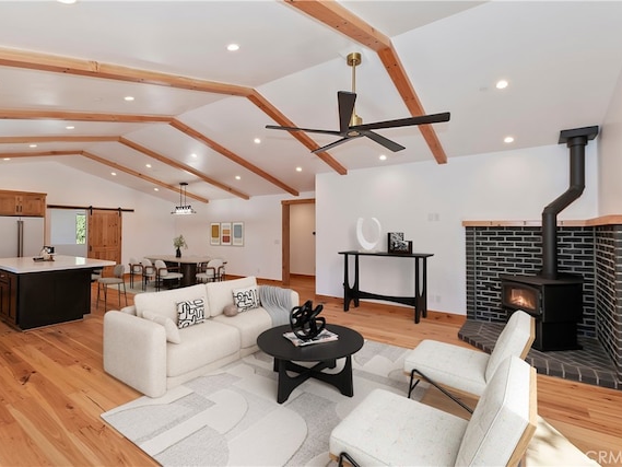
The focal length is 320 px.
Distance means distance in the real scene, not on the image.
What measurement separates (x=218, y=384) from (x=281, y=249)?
19.9 ft

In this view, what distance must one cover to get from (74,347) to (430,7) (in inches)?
210

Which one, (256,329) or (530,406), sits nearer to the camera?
(530,406)

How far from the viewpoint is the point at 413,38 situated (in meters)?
3.06

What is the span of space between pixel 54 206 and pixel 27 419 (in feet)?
26.0

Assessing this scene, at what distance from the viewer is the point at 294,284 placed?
895 centimetres

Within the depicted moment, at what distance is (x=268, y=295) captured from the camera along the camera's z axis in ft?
14.6

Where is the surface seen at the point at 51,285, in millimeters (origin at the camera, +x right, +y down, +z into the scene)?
(-3946, 800, 4879)

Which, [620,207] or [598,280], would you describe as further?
[598,280]

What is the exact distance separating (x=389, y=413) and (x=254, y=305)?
8.97 ft

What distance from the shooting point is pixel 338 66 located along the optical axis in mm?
3569

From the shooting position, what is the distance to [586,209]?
14.3ft

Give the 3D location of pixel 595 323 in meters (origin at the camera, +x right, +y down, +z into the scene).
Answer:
(3.76, 1.19, 4.25)

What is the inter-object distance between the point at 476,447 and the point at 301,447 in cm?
134

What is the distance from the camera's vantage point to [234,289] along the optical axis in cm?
429

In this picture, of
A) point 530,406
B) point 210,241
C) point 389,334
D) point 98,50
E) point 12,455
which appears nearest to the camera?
point 530,406

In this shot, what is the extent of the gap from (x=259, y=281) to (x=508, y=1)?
8.25 meters

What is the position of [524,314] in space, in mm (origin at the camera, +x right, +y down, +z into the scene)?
(1734, 659, 2615)

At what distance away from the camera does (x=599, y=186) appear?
13.7 ft

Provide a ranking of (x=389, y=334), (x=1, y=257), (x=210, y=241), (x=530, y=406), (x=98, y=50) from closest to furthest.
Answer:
(x=530, y=406) < (x=98, y=50) < (x=389, y=334) < (x=1, y=257) < (x=210, y=241)

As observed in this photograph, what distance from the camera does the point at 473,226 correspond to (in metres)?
5.14

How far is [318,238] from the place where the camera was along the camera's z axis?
274 inches

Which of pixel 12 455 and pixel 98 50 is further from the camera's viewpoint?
pixel 98 50
